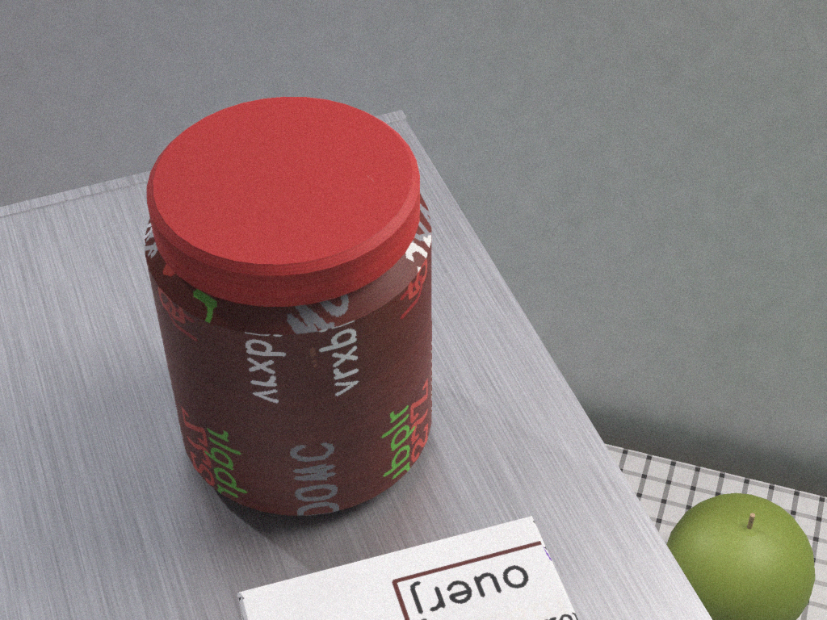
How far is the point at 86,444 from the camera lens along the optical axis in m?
0.440

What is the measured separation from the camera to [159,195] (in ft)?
1.197

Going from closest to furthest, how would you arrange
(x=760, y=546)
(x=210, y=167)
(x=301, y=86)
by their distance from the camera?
(x=210, y=167), (x=760, y=546), (x=301, y=86)

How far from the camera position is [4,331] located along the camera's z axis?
47.5cm

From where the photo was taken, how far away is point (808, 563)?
27.63 inches

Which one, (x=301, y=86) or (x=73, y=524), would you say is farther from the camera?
(x=301, y=86)

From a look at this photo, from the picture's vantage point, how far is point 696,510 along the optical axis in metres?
0.721

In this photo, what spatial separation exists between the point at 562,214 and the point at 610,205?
0.028m

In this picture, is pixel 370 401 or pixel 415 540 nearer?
pixel 370 401

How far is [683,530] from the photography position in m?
0.714

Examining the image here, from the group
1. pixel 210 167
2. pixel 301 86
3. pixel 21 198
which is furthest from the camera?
pixel 21 198

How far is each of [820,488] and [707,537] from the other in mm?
156

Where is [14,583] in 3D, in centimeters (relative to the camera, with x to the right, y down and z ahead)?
(-11.5, 7.9, 40.4)

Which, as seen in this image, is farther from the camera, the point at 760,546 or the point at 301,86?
the point at 301,86

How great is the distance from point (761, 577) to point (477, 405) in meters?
0.299

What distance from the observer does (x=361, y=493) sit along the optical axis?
41.2 cm

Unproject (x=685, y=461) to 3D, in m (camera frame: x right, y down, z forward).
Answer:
(0.165, 0.092, 0.848)

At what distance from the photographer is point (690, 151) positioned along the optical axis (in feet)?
2.255

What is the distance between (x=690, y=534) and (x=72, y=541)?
38.4 centimetres

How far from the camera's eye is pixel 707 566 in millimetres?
695

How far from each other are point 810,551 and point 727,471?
0.446ft

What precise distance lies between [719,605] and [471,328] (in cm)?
29.2

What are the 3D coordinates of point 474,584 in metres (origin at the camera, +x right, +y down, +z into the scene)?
(0.014, 0.063, 0.318)
